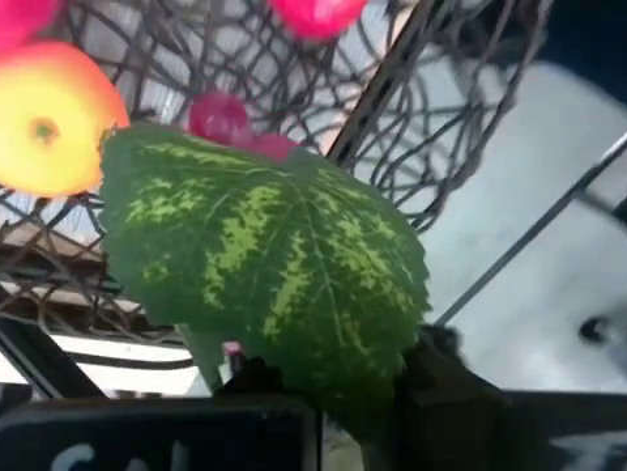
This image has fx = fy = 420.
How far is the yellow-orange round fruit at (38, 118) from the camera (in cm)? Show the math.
Actual size ≈ 7.0 cm
Opposite edges: (23, 48), (55, 196)
Apparent size = √((55 − 23)² + (196 − 48)²) = 151 px
Distance = focal length × actual size / apparent size = 420 × 7.0 / 151 = 19.5 cm
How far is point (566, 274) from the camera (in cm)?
193.8
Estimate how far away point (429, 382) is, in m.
0.06
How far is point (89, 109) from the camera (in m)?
0.20
